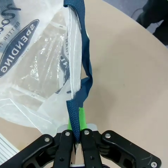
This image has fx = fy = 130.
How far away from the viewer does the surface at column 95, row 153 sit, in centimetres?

approx. 7.8 centimetres

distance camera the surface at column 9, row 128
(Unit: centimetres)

approx. 36.7 centimetres

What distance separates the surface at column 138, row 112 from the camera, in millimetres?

approx. 355 millimetres

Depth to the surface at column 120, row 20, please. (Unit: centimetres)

approx. 34.5 centimetres

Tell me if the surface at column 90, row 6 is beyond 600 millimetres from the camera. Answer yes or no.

no

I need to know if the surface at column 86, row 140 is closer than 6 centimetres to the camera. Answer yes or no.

no

